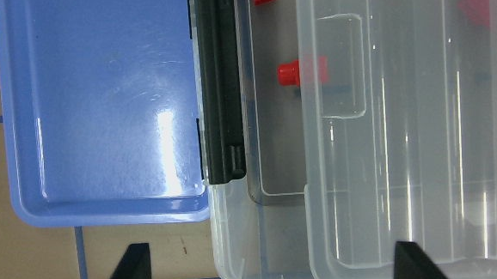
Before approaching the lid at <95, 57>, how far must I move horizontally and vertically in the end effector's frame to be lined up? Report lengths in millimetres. The gripper should go 201 millimetres left and 80 millimetres up.
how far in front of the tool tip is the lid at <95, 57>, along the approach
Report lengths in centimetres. Around 35.5 centimetres forward.
